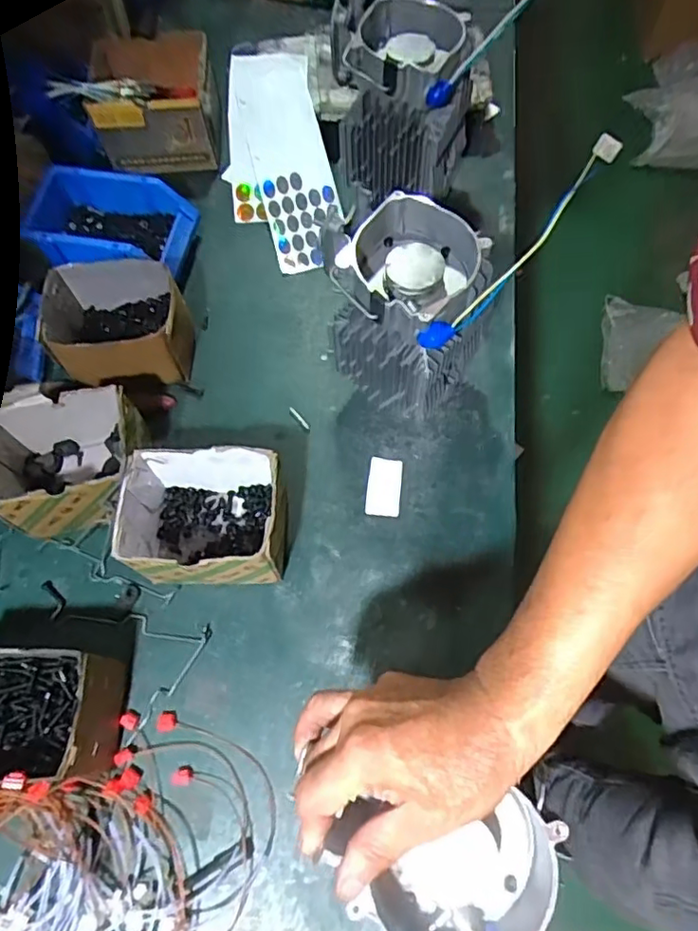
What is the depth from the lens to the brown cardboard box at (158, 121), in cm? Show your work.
Edge pixels: (163, 32), (163, 174)
Physical size parallel to the image plane ≈ 17.8 cm
Size in the image = 174 − 32 = 142 px
Focal length ≈ 600 px
Depth = focal length × physical size ÷ size in the image = 600 × 17.8 ÷ 142 = 75.2 cm
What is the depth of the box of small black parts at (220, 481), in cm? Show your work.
Edge pixels: (114, 515), (286, 515)
Physical size parallel to the image plane ≈ 16.9 cm
Size in the image = 286 − 114 = 172 px
Depth = focal length × physical size ÷ size in the image = 600 × 16.9 ÷ 172 = 59.0 cm
